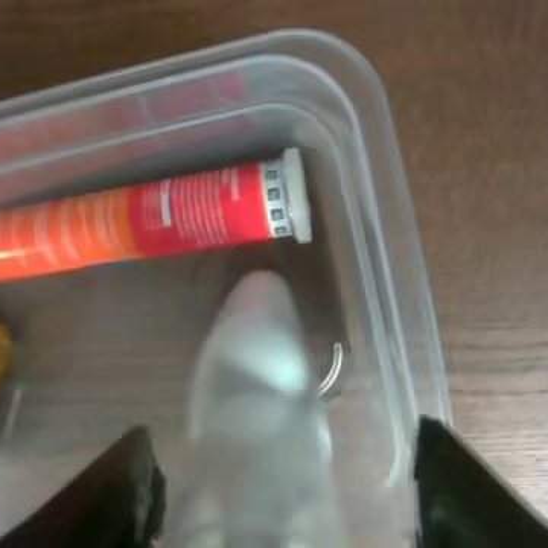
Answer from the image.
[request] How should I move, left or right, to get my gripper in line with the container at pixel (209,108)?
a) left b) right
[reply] a
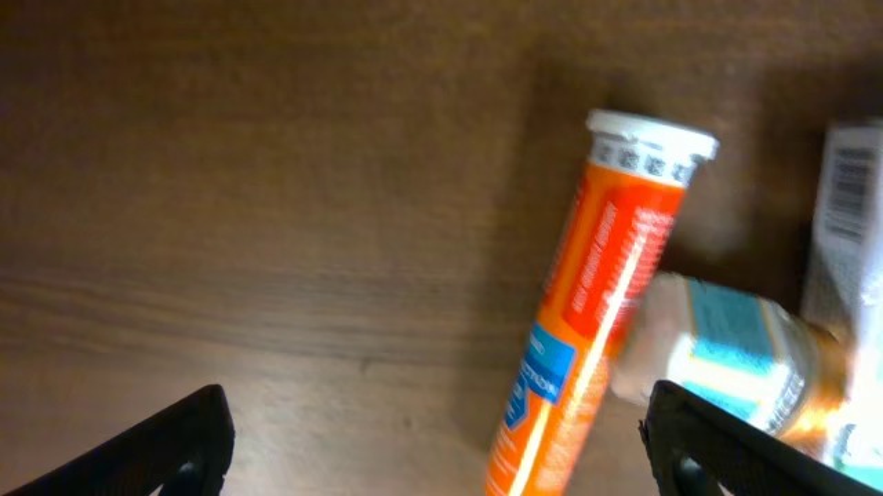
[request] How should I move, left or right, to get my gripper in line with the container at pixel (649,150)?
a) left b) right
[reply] b
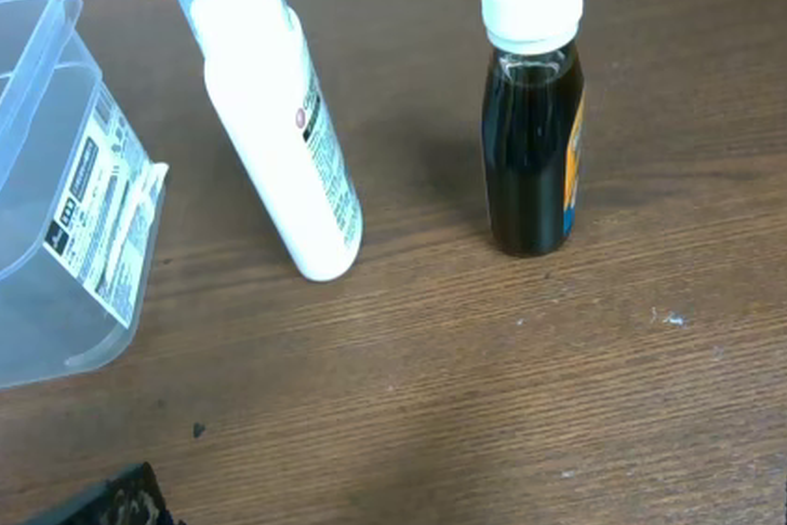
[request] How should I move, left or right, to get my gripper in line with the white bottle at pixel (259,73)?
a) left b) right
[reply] a
